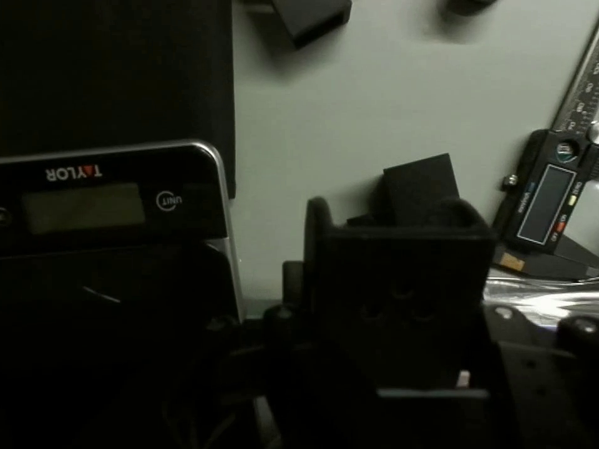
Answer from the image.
Q1. Give me the depth of the surface at x=550, y=143. (in centimetres)
A1. Roughly 23.7 centimeters.

Q2. Give me the depth of the surface at x=586, y=86. (in centimetres)
A2. Roughly 23.7 centimeters.

Q3. Give me the depth of the squared black block @ x=422, y=186. (in centimetres)
A3. Roughly 22.3 centimeters.

